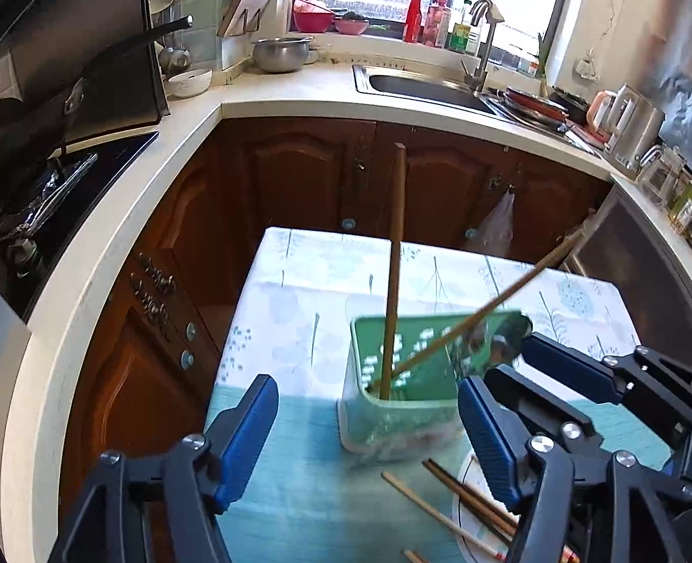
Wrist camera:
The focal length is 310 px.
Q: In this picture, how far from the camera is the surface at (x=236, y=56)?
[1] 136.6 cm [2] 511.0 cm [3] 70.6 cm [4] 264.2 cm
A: 3
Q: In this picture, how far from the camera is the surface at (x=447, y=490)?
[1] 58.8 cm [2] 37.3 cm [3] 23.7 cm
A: 3
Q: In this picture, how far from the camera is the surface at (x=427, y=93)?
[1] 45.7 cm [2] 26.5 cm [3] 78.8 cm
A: 3
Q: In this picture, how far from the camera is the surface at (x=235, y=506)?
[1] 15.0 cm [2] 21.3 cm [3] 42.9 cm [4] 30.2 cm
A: 2
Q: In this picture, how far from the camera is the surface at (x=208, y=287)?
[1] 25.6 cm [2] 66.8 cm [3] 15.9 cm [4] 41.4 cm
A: 2
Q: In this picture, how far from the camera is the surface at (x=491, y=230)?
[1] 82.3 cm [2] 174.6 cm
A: 1
